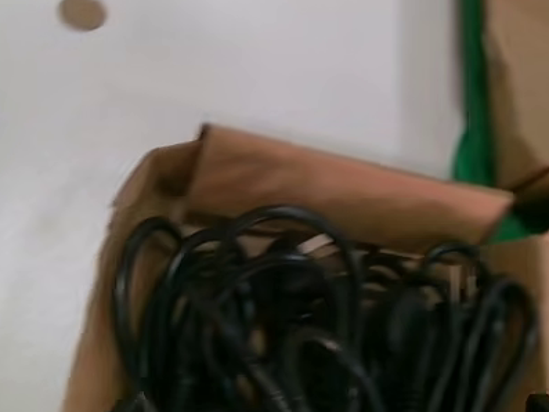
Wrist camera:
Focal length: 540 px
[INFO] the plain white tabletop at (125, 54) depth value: 317 millimeters.
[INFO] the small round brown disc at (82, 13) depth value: 318 millimeters.
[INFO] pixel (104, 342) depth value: 241 millimeters.
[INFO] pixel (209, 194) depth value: 276 millimeters.
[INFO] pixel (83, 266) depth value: 271 millimeters.
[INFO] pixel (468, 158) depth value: 365 millimeters.
